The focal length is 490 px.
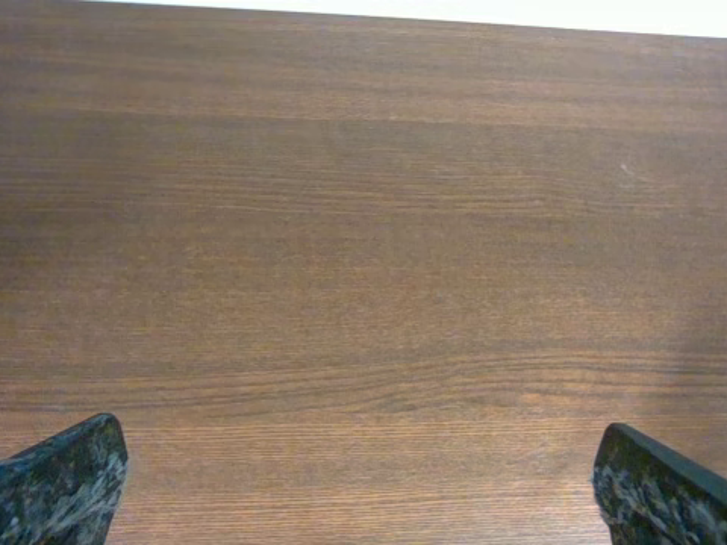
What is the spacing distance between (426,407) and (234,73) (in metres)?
0.367

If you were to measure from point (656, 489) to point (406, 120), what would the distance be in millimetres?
447

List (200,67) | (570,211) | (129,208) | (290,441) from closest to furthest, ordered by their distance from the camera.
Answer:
(290,441) → (129,208) → (570,211) → (200,67)

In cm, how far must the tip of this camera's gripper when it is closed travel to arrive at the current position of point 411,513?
28.0

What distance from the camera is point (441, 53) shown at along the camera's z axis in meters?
0.526

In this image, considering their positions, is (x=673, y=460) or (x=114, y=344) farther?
(x=114, y=344)

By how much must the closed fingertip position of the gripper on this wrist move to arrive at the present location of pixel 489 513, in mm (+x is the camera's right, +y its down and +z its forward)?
(89, 136, 248)

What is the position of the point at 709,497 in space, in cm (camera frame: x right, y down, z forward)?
(4.8, 3.1, 6.6)

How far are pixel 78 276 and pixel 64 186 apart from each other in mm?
88

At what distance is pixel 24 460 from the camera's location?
72mm

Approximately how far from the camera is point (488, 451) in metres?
0.360

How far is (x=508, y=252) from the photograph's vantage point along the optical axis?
43.2cm

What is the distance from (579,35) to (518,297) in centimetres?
34.7

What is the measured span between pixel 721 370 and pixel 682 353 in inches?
1.38

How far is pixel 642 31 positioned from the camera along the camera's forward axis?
1.872 feet

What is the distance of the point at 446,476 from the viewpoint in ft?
1.152

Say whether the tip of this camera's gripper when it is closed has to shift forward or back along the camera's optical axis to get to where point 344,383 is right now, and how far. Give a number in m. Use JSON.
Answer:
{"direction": "forward", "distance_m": 0.277}

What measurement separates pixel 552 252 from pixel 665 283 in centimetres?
10.6

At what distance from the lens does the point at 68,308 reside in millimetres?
377

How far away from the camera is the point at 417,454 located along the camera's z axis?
0.355m

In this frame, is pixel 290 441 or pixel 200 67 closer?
pixel 290 441

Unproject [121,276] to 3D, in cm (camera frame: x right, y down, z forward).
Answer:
(-19.2, 0.3, 39.1)

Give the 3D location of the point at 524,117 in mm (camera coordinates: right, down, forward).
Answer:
(165, -159, 500)

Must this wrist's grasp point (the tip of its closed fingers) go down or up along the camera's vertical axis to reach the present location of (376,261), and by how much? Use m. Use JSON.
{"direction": "up", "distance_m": 0.043}

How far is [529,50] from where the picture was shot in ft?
1.772

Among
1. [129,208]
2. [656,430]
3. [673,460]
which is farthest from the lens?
[129,208]
